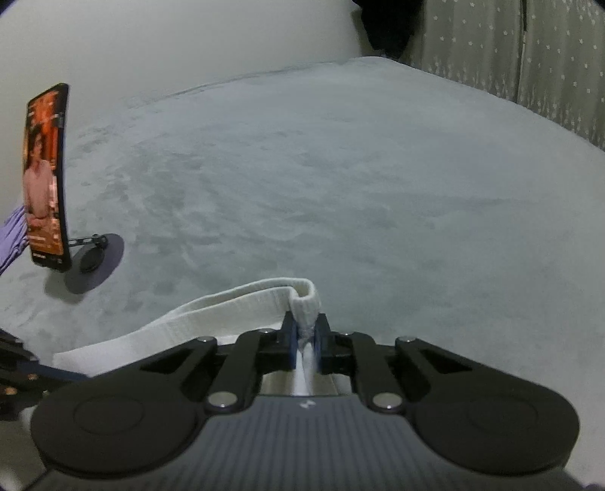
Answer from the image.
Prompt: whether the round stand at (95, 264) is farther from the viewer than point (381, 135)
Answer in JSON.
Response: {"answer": false}

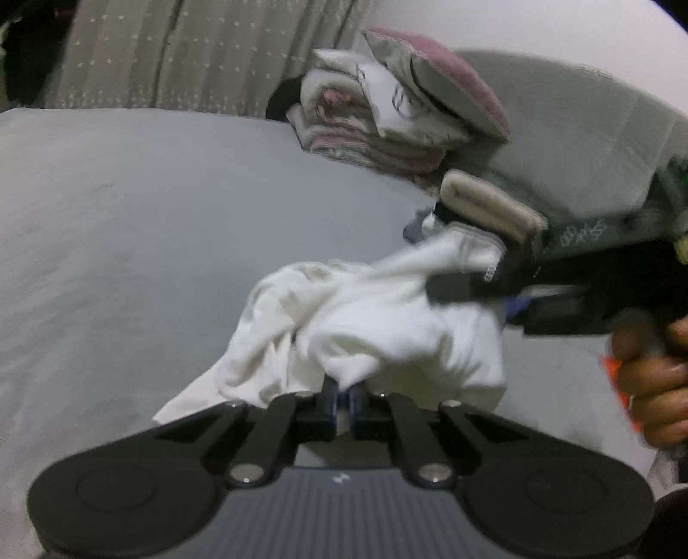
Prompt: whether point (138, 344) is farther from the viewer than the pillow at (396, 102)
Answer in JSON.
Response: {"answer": false}

